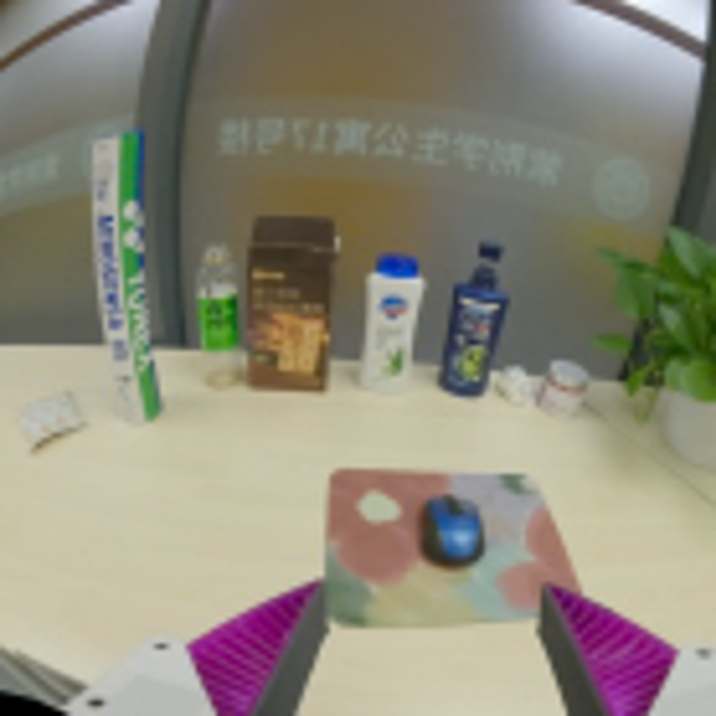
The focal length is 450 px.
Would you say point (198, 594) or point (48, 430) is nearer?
point (198, 594)

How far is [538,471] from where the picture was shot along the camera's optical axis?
53.9 centimetres

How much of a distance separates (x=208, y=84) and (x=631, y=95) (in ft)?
2.42

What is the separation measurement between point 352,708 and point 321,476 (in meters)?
0.28

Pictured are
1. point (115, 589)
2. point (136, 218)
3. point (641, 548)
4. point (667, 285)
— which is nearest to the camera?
point (115, 589)

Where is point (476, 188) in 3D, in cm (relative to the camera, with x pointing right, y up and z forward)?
(19.1, 29.8, 71.9)

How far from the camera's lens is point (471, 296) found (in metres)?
0.62

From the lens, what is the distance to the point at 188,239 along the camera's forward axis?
31.19 inches

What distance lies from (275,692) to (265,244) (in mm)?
544

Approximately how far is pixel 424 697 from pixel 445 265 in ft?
2.23

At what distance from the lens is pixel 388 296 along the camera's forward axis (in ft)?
2.01

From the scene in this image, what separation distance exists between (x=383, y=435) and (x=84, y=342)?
73.8 centimetres

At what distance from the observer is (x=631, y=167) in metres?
0.66

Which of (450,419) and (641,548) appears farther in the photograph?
(450,419)

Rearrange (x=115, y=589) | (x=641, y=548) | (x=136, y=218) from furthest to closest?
(x=136, y=218) > (x=641, y=548) > (x=115, y=589)

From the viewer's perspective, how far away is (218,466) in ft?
1.70

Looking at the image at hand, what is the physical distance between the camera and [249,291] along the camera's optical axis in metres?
0.60

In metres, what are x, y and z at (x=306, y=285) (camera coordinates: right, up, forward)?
(-0.070, 0.097, 0.594)

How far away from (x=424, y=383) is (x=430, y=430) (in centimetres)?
12.4

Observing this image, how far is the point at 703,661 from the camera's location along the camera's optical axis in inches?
2.55

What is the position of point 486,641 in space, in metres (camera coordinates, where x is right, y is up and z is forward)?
(0.106, -0.248, 0.328)

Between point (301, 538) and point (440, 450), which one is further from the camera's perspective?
point (440, 450)

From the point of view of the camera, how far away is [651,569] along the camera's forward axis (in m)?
0.39
